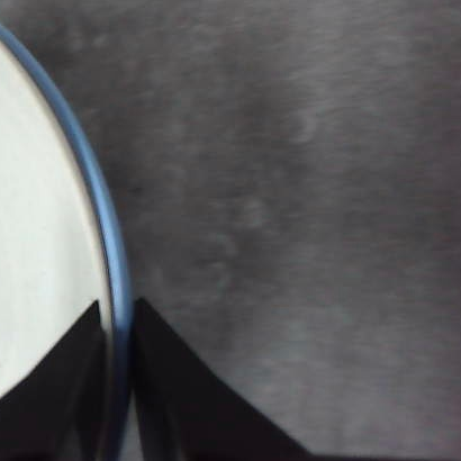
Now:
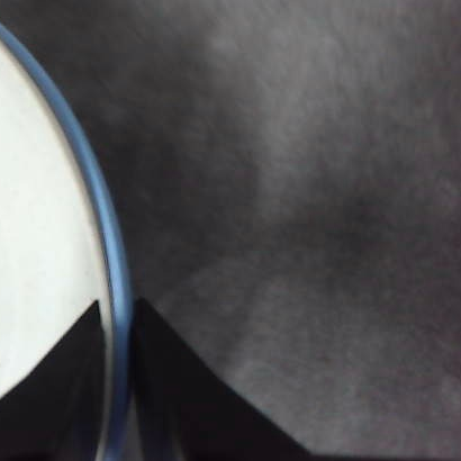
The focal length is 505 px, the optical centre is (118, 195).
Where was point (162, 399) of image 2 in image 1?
on the gripper
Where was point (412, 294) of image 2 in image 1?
hidden
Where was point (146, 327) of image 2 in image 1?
on the gripper
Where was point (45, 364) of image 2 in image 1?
on the gripper
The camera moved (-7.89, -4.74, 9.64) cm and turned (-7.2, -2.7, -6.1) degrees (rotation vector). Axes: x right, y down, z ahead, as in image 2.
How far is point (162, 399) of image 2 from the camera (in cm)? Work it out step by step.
Match in image 1: it moves with the camera, so can't triangulate
Depth by eye ≈ 8.2 cm
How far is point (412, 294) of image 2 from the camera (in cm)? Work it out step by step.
Match in image 1: hidden, so can't triangulate
Depth by eye ≈ 14.0 cm
